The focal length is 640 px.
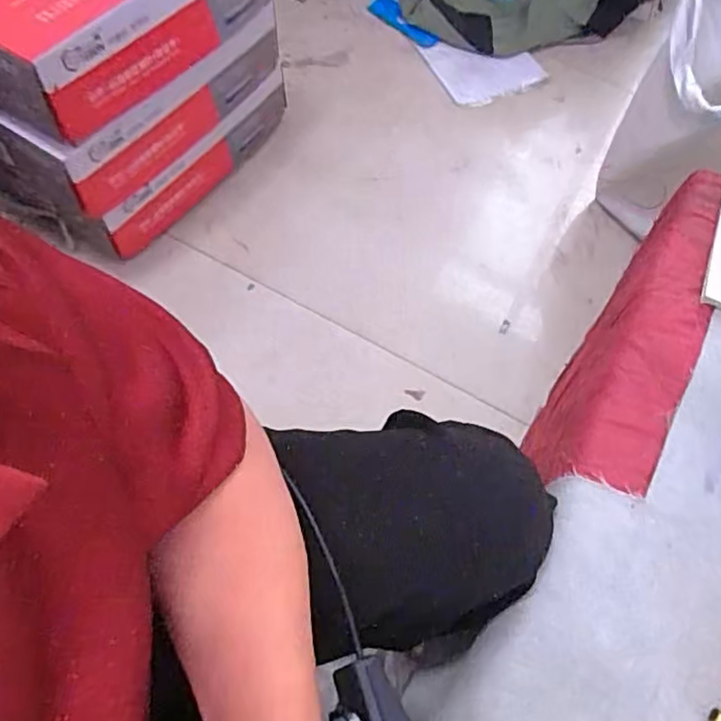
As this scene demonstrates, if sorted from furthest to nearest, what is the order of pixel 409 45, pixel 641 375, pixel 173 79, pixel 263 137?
pixel 409 45 → pixel 263 137 → pixel 173 79 → pixel 641 375

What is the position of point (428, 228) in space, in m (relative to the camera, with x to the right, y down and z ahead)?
(0.118, -0.226, 1.058)

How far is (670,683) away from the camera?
0.365 metres

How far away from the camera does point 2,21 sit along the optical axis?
63.8cm

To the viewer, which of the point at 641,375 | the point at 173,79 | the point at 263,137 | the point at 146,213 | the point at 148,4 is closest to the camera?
the point at 641,375

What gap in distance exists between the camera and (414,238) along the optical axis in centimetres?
105.0

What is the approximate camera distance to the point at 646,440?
1.414 ft

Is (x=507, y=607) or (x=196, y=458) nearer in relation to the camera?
(x=196, y=458)

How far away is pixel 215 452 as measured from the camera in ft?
1.082

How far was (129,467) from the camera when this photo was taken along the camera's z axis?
28.2cm

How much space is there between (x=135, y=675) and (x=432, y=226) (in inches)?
33.95

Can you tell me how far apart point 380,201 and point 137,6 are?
49.2cm

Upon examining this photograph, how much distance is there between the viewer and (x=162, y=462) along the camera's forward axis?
0.304m

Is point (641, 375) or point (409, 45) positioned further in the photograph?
point (409, 45)

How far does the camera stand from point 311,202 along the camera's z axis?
1.047 metres

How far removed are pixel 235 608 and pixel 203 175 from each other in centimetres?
79.8

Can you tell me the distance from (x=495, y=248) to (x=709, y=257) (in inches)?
21.65

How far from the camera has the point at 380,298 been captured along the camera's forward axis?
99.5cm

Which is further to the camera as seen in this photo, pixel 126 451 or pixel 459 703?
pixel 459 703

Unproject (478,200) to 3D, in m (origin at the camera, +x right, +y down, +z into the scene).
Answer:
(0.210, -0.281, 1.079)

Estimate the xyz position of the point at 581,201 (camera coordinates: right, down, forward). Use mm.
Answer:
(393, -283, 1076)

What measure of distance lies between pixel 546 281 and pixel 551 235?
91 millimetres

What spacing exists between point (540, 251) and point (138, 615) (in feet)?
2.846
